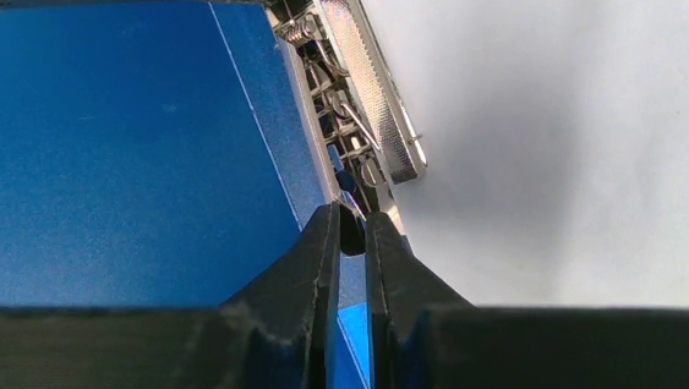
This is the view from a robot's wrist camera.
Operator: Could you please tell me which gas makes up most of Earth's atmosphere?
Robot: Nitrogen
Operator: Is the metal clip at pixel <364, 66> located more distant from the camera compared to the spot at <34, 327>? Reply YES or NO.
Robot: YES.
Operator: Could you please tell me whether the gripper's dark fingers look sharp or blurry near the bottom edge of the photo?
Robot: They look blurry near the bottom edge.
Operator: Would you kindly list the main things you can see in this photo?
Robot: A blue board, a silver metal clip with springs, a pale surface and dark gripper fingers are in view.
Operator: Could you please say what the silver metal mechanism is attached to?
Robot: The blue board
